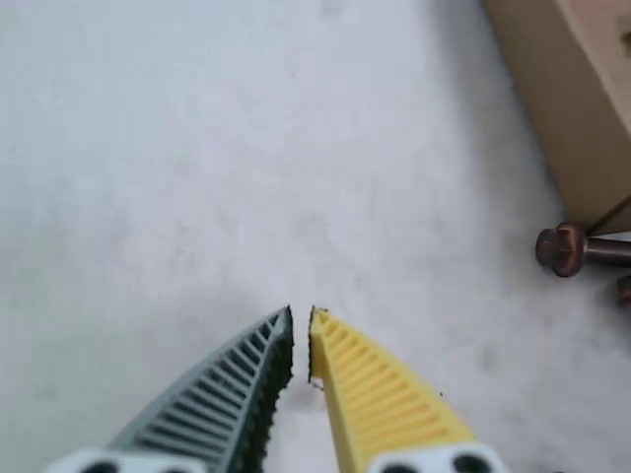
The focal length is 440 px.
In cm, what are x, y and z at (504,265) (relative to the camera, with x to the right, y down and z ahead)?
(7.3, 1.1, 17.4)

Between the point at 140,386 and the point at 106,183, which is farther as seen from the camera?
the point at 106,183

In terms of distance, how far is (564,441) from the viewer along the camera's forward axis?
0.150 m

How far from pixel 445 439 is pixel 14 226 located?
0.176 meters

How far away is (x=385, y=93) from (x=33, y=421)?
190 millimetres

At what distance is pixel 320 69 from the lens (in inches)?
8.33

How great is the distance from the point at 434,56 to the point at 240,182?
0.372ft

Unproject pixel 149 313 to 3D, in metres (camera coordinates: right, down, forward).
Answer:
(-0.061, 0.028, 0.164)

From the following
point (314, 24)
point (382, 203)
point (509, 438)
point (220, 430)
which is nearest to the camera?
point (220, 430)

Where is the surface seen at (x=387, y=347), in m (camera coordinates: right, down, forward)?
(0.026, 0.040, 0.161)

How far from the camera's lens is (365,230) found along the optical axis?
0.587 ft

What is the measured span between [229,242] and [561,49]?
0.147 m

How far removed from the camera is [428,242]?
0.177 metres

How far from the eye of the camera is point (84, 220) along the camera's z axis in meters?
0.179

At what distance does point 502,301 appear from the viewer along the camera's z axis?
0.552 feet

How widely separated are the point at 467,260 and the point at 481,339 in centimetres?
3.1

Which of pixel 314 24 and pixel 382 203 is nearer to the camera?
pixel 382 203

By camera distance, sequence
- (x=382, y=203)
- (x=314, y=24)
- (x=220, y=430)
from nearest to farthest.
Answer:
1. (x=220, y=430)
2. (x=382, y=203)
3. (x=314, y=24)

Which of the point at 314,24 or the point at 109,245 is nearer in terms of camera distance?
the point at 109,245

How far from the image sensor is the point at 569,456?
14.8 centimetres

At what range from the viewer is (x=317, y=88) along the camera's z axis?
8.15 inches

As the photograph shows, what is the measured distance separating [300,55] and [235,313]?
12.8 centimetres

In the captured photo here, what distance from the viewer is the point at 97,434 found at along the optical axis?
148mm
